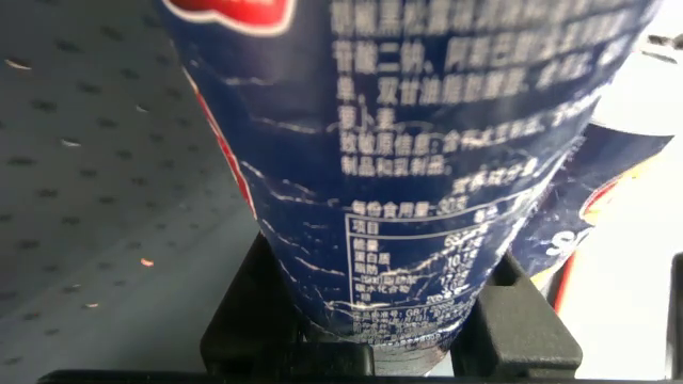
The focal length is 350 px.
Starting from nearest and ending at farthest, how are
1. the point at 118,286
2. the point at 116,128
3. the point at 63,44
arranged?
the point at 63,44 → the point at 116,128 → the point at 118,286

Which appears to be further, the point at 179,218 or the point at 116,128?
the point at 179,218

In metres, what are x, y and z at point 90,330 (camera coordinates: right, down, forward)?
(-0.196, 0.104, 0.272)

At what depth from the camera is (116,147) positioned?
0.760 feet

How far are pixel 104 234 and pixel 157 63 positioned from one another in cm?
12.7

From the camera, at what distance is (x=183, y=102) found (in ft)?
0.845

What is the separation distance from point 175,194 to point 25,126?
114 mm

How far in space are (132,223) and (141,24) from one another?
143 mm

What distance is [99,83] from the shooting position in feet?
0.678

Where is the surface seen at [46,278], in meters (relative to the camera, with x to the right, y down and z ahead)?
(-0.195, 0.054, 0.230)

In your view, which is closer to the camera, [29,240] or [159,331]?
[29,240]

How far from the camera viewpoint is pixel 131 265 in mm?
283

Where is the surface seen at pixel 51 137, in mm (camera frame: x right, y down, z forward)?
(-165, -35, 198)

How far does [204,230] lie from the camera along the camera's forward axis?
0.336m

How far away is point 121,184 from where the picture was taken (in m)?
0.245

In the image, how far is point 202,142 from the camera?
0.288m

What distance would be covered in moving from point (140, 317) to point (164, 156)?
0.433 ft

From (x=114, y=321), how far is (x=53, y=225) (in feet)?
0.328

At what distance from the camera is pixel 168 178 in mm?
276

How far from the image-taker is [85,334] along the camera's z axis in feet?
0.886

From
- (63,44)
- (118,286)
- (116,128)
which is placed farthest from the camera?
(118,286)

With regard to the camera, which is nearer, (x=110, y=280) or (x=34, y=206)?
(x=34, y=206)

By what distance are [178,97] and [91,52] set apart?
6.2 centimetres
